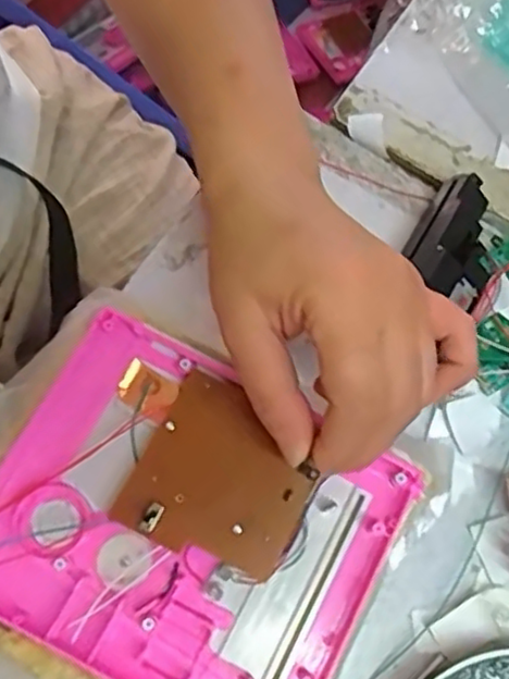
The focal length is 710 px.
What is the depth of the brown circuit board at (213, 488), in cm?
31.1
